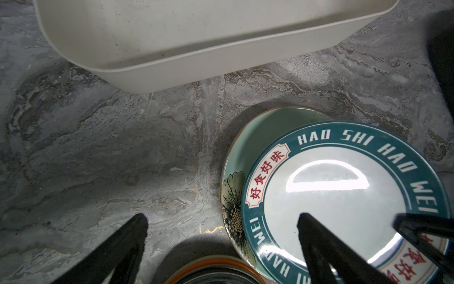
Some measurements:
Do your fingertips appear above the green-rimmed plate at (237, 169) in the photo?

no

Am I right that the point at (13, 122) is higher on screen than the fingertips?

yes

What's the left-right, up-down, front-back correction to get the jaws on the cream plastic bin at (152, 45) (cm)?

left by 9, up by 9 and forward by 17

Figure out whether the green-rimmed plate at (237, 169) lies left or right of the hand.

right

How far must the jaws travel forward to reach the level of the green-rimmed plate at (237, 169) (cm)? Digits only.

9

